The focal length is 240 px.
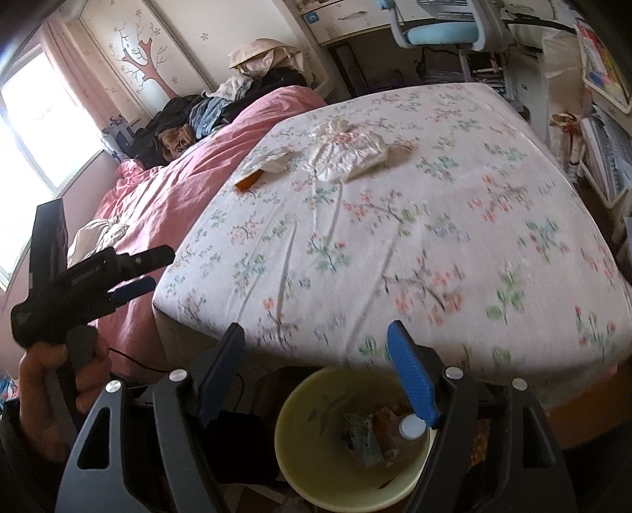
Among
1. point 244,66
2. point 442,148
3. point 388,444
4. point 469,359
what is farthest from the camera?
point 244,66

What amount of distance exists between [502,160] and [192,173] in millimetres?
545

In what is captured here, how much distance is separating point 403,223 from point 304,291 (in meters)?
0.093

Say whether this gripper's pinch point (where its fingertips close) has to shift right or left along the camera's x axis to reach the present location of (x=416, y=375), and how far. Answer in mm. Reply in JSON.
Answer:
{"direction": "right", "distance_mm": 35}

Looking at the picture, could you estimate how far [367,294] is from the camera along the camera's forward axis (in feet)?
0.512

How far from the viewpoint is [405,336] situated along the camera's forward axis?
9.7 centimetres

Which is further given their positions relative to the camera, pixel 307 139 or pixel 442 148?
pixel 307 139

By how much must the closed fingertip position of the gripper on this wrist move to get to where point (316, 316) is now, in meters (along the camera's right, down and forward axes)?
(0.000, -0.002, 0.033)

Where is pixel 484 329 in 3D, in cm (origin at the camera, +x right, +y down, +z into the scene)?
(9.1, 3.4, 10.5)

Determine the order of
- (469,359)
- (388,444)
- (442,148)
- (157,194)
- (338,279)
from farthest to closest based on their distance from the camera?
1. (157,194)
2. (388,444)
3. (442,148)
4. (338,279)
5. (469,359)

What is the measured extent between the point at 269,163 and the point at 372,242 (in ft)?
0.755

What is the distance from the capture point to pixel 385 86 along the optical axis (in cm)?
106.1

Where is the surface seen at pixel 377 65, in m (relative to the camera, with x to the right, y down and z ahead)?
(0.393, -1.280, 1.118)

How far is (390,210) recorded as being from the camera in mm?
194

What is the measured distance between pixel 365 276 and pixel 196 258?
228 millimetres

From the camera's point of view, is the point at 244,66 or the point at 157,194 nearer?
the point at 157,194

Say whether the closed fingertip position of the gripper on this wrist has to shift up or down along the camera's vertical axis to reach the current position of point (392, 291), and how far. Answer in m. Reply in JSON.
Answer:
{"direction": "up", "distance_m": 0.020}

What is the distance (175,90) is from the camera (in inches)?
40.53

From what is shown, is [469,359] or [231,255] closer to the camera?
[469,359]

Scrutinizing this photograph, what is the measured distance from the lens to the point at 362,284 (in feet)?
0.533

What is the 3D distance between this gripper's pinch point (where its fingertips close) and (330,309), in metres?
0.034

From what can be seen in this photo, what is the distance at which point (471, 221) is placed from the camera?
15.0 cm

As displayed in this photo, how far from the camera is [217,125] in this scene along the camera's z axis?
0.815 m

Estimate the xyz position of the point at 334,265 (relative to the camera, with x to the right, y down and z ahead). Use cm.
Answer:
(1.4, 0.0, 18.4)

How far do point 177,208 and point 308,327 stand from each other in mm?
369

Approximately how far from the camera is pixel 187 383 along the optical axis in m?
0.068

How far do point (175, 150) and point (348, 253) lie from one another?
3.961 ft
